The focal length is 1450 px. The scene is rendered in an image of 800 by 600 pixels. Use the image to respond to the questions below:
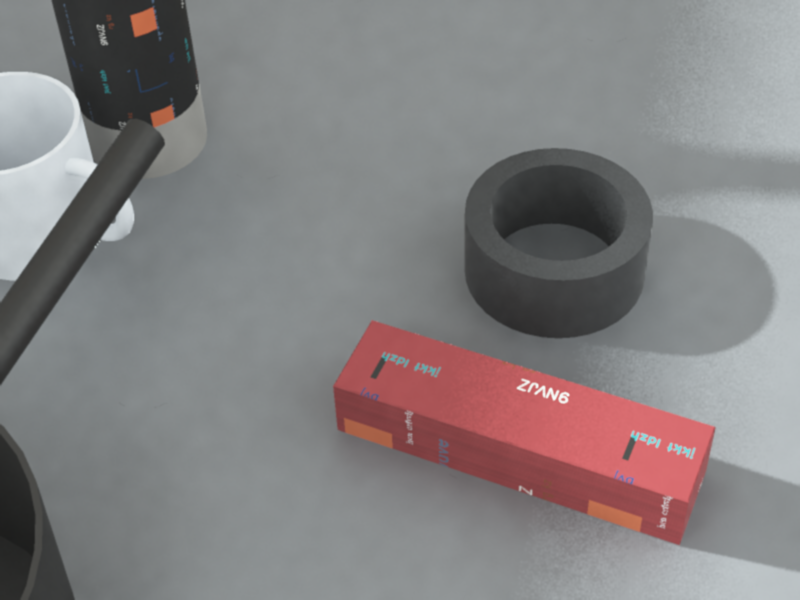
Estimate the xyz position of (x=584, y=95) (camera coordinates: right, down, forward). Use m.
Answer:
(0.121, -0.134, 0.947)

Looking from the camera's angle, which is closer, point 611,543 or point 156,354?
point 611,543

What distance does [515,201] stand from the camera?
0.846 metres

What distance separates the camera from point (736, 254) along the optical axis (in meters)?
0.848

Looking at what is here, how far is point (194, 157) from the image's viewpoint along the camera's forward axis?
916 millimetres

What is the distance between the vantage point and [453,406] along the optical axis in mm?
730

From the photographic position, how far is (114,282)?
848mm

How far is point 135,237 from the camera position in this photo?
34.33 inches

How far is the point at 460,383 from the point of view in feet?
2.428

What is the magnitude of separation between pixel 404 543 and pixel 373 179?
265 mm

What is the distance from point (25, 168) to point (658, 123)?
0.396 metres

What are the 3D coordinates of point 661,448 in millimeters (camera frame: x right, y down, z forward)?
(128, 73, 709)

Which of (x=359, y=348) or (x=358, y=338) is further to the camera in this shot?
(x=358, y=338)

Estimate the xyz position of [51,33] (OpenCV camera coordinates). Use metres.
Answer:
(-0.243, -0.185, 1.008)

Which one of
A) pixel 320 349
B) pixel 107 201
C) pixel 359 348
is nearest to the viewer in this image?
pixel 107 201

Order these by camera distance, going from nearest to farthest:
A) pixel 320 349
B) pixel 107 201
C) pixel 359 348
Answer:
pixel 107 201, pixel 359 348, pixel 320 349

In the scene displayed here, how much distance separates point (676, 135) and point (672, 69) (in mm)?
66

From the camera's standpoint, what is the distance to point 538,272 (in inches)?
30.62

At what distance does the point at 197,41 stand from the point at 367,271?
251 millimetres

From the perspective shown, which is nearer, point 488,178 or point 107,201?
point 107,201

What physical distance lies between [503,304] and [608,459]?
0.432 ft

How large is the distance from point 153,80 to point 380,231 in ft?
0.528

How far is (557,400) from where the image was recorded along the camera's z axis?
731mm
